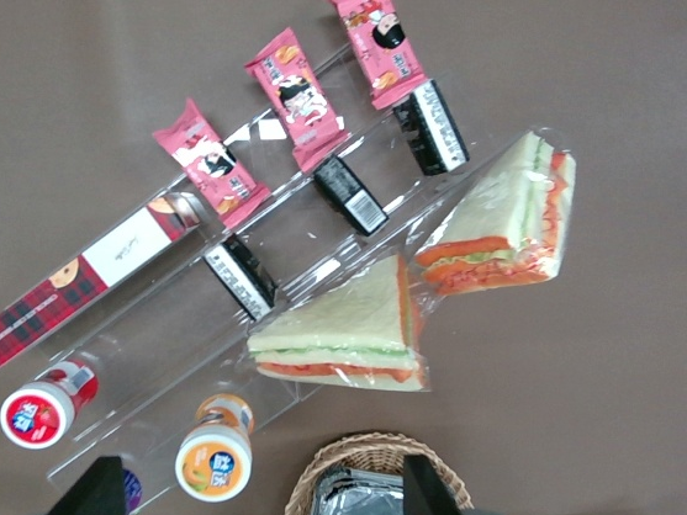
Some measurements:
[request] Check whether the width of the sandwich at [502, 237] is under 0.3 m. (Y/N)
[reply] Y.
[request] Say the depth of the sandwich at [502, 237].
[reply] Approximately 0.299 m.
